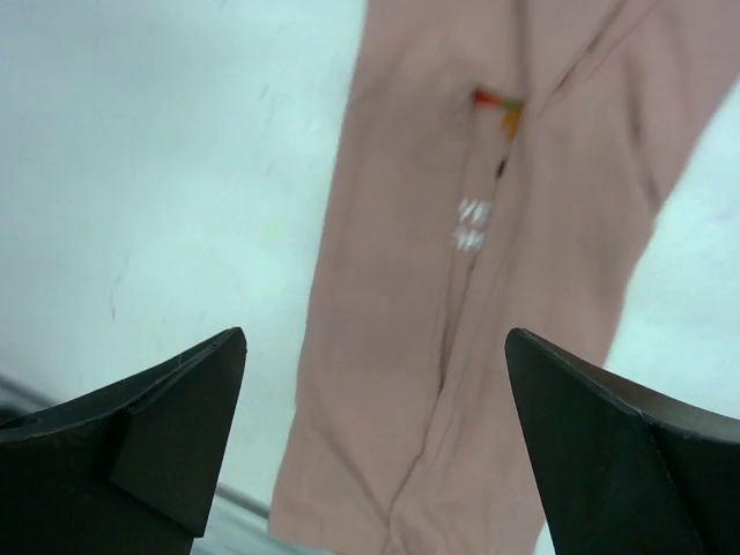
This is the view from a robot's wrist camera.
* **fingertip-to-cloth @ (407,463) lateral offset:** right by 2.5 cm
* **the cloth @ (407,463) forward separation from the fingertips along the approach axis:** 4.5 cm
